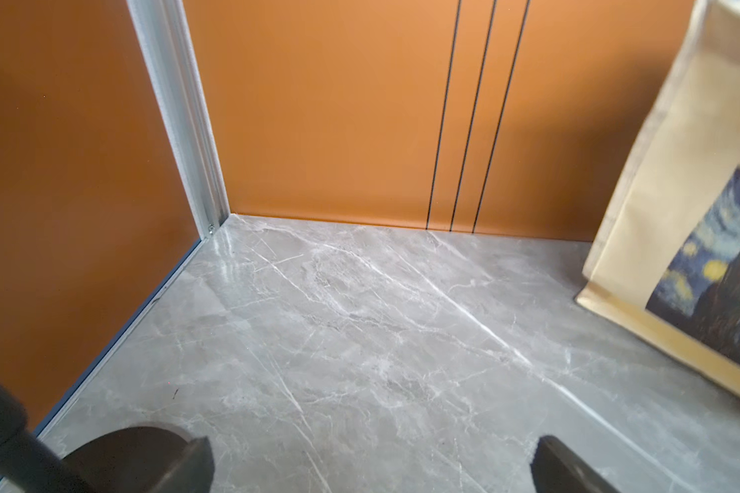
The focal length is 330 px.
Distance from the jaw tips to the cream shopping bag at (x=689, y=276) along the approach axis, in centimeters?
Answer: 18.0 cm forward.
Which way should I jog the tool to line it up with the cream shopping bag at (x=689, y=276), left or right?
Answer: Easy: right.
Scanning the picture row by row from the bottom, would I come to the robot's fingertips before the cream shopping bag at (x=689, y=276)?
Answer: Yes.
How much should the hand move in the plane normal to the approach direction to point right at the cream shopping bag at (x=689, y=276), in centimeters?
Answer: Move 25.9 cm right and 4.4 cm down.
